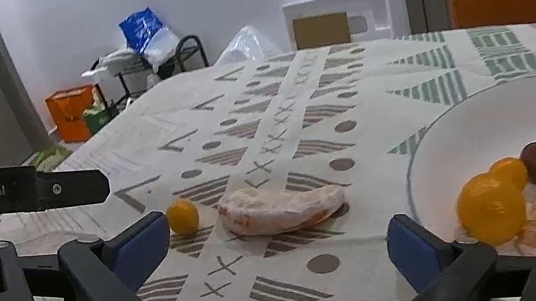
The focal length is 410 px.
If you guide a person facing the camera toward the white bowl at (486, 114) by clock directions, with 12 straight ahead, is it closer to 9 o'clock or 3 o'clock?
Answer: 9 o'clock
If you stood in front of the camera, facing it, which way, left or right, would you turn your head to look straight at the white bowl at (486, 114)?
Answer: left
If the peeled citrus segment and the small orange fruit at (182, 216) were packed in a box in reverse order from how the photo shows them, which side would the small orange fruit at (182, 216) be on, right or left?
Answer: right
